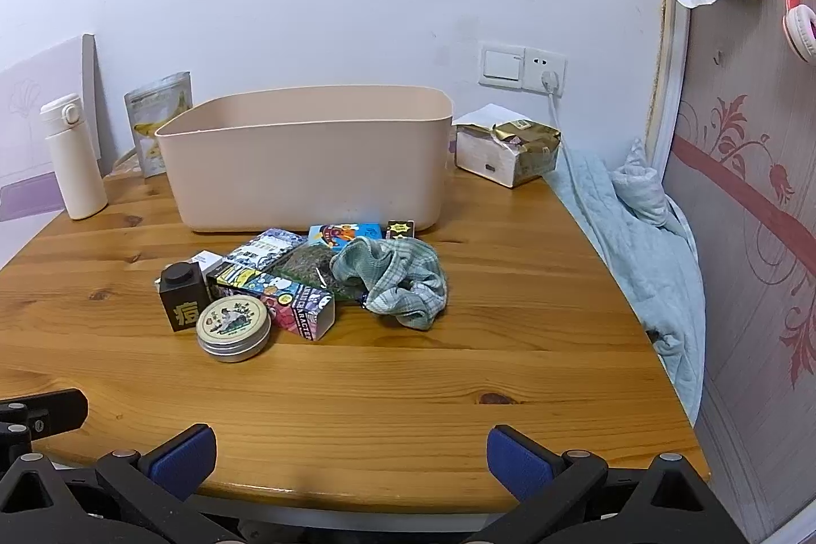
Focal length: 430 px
Question: Pulling the dark brown cube box at (182, 288) toward the side edge of the photo it's closest to: right or left?
Answer: left

Question: Where should a robot be, right or left of the round tin at (233, 329), to push it away from the side edge of the picture it's nearest?
Answer: left

Question: Looking at this photo's reflection in a mirror, which side of the picture is the dark brown cube box at (182, 288) on, right or left?
Answer: right

